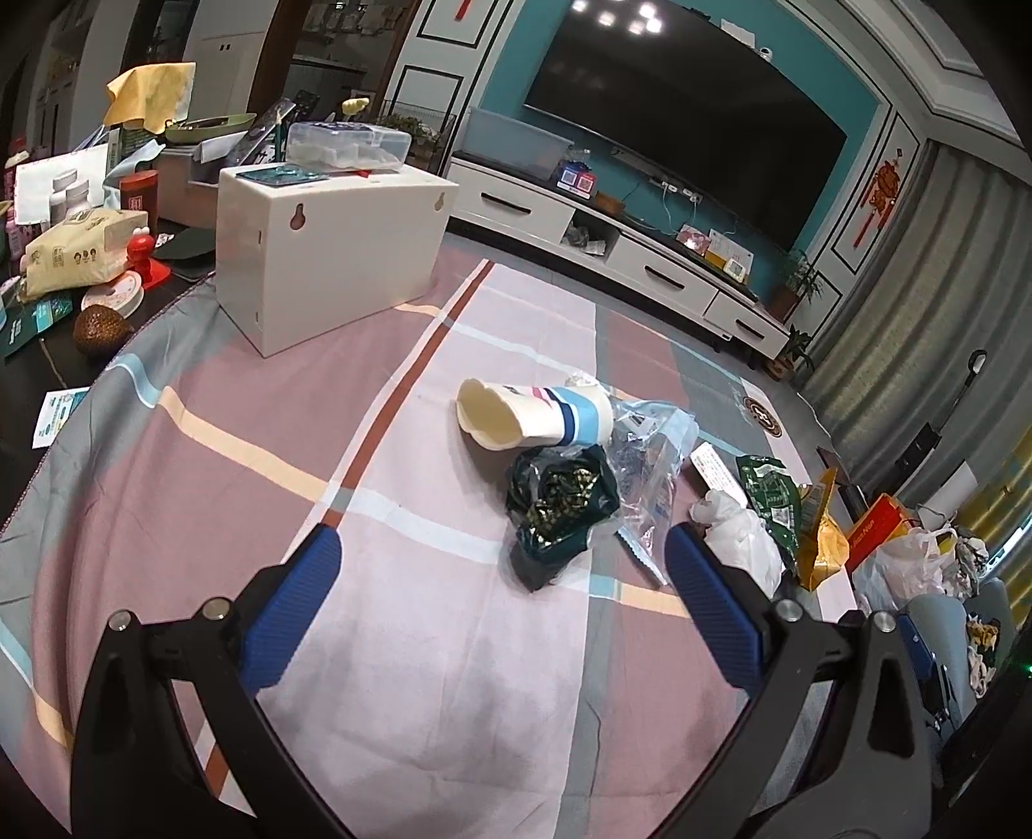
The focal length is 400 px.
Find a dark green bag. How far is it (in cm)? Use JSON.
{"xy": [558, 507], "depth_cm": 19.6}
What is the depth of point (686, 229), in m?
1.818
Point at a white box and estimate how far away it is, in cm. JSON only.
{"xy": [329, 239], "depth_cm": 22.9}
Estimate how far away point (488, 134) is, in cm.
148.0
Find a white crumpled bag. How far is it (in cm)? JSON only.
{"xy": [742, 536], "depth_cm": 21.0}
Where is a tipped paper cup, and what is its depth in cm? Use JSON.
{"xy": [536, 417], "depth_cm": 21.3}
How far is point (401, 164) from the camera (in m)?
0.274
